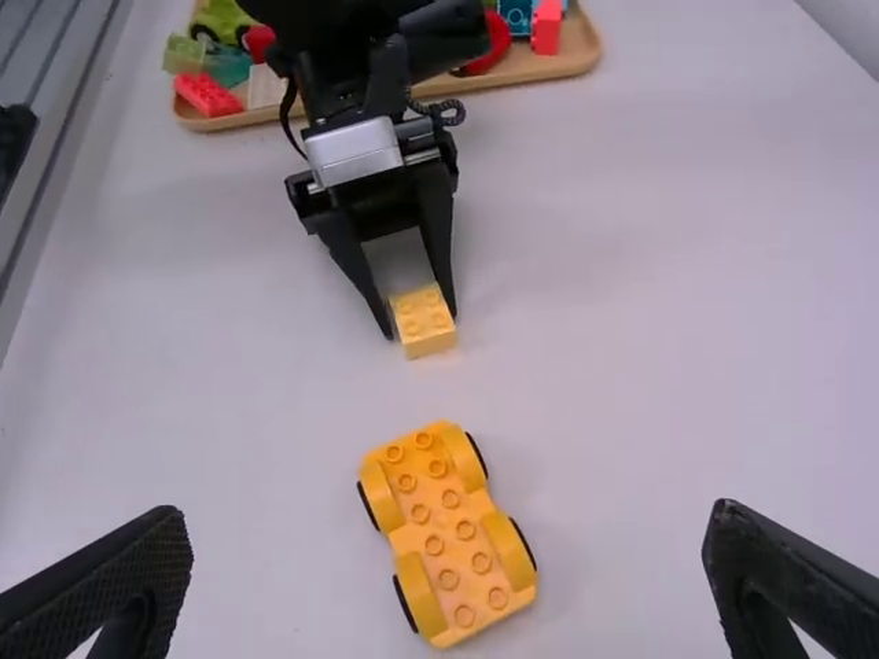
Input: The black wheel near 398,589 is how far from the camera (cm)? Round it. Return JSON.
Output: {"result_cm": 24}
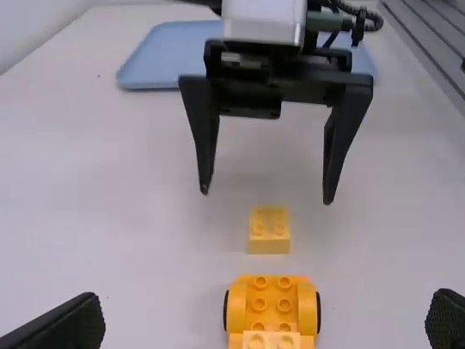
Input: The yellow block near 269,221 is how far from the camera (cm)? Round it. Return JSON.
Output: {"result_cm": 27}
